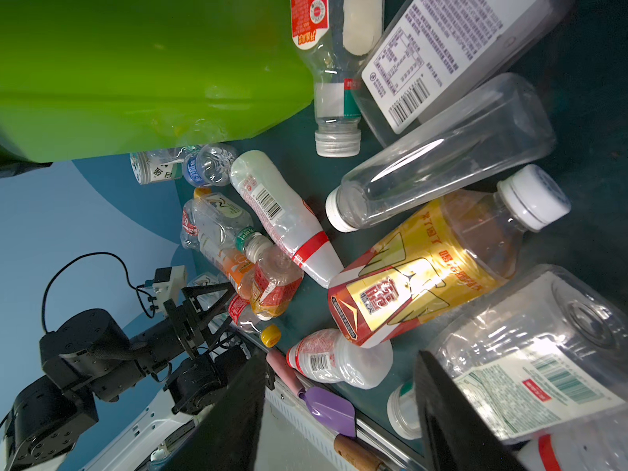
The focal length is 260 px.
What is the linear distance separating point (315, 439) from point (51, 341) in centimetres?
39.8

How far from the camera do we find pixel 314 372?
1.038 feet

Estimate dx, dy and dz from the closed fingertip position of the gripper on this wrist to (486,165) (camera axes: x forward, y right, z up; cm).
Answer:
(2.4, 7.8, 7.6)

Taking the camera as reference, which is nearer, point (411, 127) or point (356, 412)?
point (411, 127)

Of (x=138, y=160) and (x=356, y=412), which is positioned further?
(x=138, y=160)

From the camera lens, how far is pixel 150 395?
83.6 cm

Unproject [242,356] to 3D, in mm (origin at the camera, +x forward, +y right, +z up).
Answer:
(580, -144, -232)

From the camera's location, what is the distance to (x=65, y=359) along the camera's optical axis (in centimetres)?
34.8

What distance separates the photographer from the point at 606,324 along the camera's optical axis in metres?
0.13

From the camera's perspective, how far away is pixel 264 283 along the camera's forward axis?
1.149 feet

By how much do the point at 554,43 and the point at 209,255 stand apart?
0.49 metres

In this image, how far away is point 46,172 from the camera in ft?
2.04

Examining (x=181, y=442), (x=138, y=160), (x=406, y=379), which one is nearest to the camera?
(x=181, y=442)

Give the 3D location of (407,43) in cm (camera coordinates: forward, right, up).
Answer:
(15.2, 5.8, 11.1)

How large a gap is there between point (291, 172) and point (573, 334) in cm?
29.3

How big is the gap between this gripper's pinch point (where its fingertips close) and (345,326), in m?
0.14

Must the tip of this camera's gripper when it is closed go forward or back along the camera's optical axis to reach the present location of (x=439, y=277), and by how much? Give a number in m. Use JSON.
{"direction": "forward", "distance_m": 0.059}

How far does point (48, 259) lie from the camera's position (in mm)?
644

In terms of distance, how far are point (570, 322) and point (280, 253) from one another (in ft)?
0.91

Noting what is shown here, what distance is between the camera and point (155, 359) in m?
0.41

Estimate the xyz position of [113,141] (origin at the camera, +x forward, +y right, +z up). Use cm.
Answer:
(25.4, -18.3, 8.2)

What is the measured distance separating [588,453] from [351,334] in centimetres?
15.0

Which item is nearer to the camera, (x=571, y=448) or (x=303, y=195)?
(x=571, y=448)

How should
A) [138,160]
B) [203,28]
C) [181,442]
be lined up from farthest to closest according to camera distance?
[138,160]
[203,28]
[181,442]

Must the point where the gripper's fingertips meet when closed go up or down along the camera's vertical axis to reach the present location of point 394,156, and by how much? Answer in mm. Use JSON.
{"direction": "up", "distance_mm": 90}

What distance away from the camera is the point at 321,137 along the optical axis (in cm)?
22.2

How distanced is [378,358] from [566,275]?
16.7 centimetres
